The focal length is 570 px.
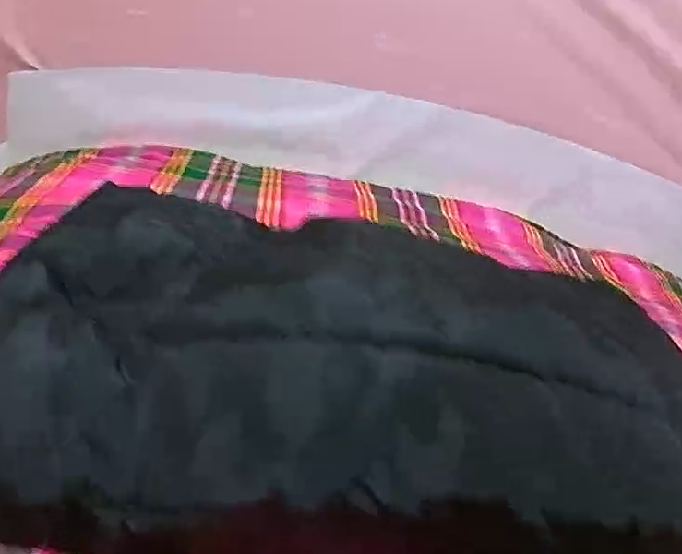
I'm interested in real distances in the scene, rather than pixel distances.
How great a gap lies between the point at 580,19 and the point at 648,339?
2.167ft

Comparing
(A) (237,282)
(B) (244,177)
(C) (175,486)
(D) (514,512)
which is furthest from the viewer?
(B) (244,177)

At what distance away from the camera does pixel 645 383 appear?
0.30m

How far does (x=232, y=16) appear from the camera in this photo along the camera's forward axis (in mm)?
803

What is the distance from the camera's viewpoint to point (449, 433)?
23.8 cm

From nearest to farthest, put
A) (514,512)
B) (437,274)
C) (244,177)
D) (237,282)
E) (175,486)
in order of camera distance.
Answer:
(175,486) < (514,512) < (237,282) < (437,274) < (244,177)

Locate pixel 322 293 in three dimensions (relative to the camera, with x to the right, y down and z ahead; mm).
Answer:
(-9, 8, 274)

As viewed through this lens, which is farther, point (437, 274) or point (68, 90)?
point (68, 90)

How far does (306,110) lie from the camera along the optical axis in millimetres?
867

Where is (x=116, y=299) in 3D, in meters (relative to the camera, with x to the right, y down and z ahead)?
(-0.113, 0.008, 0.275)

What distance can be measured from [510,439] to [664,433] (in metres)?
0.11

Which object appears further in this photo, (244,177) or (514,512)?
(244,177)

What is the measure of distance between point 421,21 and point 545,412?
729 mm

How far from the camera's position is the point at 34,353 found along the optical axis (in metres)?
0.23

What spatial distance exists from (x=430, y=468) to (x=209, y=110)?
756 mm

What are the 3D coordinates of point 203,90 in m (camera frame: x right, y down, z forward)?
(-0.204, -0.301, 0.846)

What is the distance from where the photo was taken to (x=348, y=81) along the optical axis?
85.3cm

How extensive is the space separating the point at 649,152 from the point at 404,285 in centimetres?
82.0

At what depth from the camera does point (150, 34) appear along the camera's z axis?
80.4 cm

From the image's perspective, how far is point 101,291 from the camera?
28.2 cm

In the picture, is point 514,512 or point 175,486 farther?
point 514,512

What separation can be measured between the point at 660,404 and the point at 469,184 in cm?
66.5

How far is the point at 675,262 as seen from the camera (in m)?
0.97
